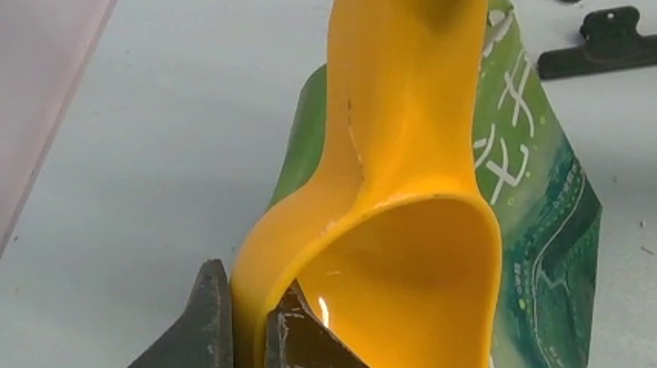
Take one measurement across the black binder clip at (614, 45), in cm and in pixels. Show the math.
True size ≈ 4.4 cm
Opposite edges: (610, 9), (618, 69)
Size in pixels = √((618 − 610)² + (69 − 9)²) = 61 px
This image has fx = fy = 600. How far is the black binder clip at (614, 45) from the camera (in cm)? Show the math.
Distance from the camera = focal length × true size ÷ size in pixels = 600 × 4.4 ÷ 61 = 43.3 cm
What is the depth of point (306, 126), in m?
0.18
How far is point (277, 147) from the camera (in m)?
0.51
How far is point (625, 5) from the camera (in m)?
0.45
